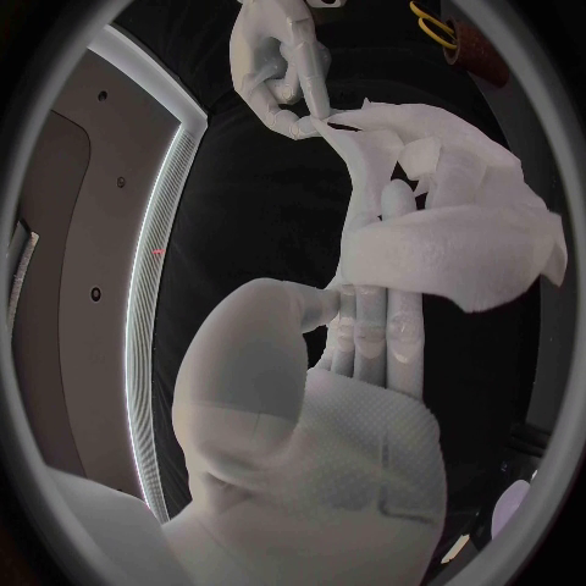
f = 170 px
Input: Estimate depth: the surface at (217, 153). No need to be exact. Don't use digits.
Output: Eighty-eight centimetres.
Input: How far does the surface at (239, 188) lie from the point of view of this shot? No need to be exact. Don't use digits.
Output: Seventy-four centimetres.
Input: Distance between the surface at (253, 219) and the surface at (217, 153) please
No need to be exact. Don't use digits.
Output: Sixty-two centimetres.
Input: between the surface at (217, 167) and the surface at (294, 160) which is further from camera
Output: The surface at (217, 167).
Input: How far is the surface at (211, 154) beyond the surface at (253, 219) as seen from the camera? No need to be exact. Don't use digits.
Output: Twenty-three centimetres.
Input: Less than 30 centimetres from the camera: is that where the surface at (238, 248) is? Answer yes or no.
Output: No.
Input: How far is the surface at (217, 167) away from the surface at (211, 154)? No need to be exact. Don't use digits.
Output: Nineteen centimetres.
